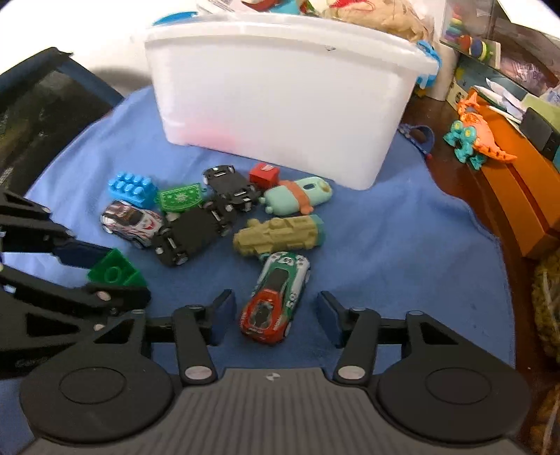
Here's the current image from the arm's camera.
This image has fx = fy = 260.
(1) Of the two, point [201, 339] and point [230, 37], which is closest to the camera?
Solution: point [201, 339]
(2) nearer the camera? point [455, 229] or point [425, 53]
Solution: point [425, 53]
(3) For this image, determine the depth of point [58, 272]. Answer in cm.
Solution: 15.6 centimetres
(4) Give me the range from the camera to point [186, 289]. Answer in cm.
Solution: 16.2 centimetres
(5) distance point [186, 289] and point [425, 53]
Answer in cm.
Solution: 25.5 centimetres
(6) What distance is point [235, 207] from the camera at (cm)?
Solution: 19.1 centimetres
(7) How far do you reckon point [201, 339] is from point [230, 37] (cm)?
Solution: 19.6 centimetres
